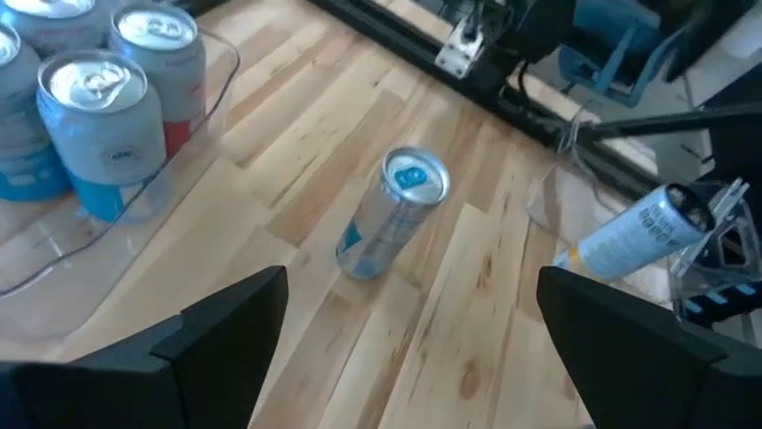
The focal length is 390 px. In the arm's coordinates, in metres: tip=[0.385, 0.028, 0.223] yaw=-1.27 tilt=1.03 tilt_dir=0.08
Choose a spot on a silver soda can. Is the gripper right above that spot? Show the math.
Silver soda can: pixel (664, 222)
Going straight down, the gripper lands at: (293, 420)
Offset right in the image ≈ 0.289 m
Offset up in the image ≈ 0.153 m
Image right, in the arm's axes = (cos(yaw), sin(yaw)) = (cos(-1.27), sin(-1.27)) = (0.296, -0.955)
Image up, in the arm's axes = (-sin(yaw), cos(yaw)) = (0.955, 0.296)
Move = offset right * image right + offset up * image up = 0.289 * (0.296, -0.955) + 0.153 * (0.955, 0.296) = (0.232, -0.231) m
New position = tip + move = (0.385, 0.028) + (0.232, -0.231) = (0.617, -0.203) m
Distance to move = sqrt(0.232^2 + (-0.231)^2) = 0.327 m
Lined up (within 0.02 m)? 0.327 >= 0.02, so no
